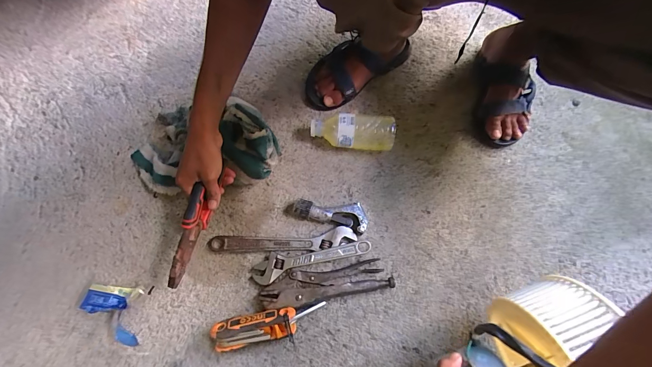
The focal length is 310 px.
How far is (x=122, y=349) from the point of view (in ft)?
1.589

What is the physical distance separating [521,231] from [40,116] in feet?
3.029

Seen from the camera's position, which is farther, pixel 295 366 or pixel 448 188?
pixel 448 188

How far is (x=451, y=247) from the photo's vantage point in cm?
54.9

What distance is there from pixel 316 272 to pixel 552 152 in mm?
524

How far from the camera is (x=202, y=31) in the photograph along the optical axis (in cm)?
66.9

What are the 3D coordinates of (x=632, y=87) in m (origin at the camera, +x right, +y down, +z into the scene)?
(0.361, -0.113, 0.365)

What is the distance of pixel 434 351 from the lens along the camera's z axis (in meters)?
0.498

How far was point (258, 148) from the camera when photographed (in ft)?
1.739

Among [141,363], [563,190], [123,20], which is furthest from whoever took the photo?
[123,20]

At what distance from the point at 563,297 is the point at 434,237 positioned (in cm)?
20.0

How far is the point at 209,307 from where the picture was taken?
50.9 centimetres

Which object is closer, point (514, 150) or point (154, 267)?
point (154, 267)

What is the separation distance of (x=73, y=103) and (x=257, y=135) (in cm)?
38.8

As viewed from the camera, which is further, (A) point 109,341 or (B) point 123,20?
(B) point 123,20

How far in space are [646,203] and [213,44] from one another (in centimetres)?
83.4

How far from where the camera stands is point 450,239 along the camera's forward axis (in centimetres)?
55.3

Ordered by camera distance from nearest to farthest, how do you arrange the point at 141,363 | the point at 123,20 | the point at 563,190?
the point at 141,363
the point at 563,190
the point at 123,20

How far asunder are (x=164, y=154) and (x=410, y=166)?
46.4cm

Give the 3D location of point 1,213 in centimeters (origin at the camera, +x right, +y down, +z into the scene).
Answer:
(-57.1, 5.3, 54.5)

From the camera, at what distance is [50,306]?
0.504m

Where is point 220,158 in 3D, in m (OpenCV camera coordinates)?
(-0.158, -0.038, 0.464)

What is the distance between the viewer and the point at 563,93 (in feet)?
2.201
